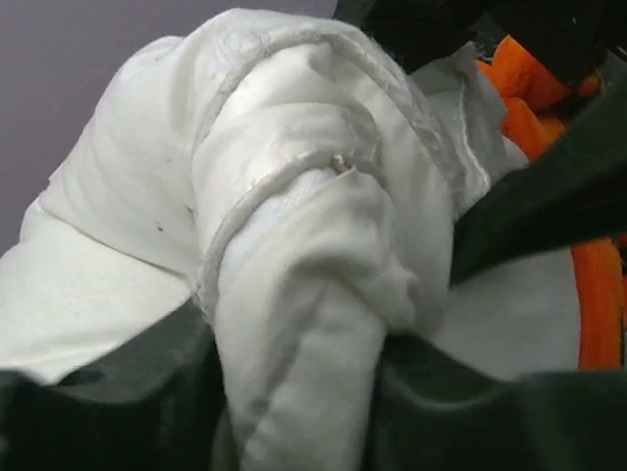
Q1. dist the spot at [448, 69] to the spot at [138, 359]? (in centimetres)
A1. 13.3

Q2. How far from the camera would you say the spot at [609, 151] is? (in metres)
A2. 0.109

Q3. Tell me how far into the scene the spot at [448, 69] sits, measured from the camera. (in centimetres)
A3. 17.0

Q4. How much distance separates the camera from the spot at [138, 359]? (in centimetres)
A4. 8.3

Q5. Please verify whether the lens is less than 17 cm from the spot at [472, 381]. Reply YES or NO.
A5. YES

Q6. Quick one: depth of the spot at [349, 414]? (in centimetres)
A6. 9.2

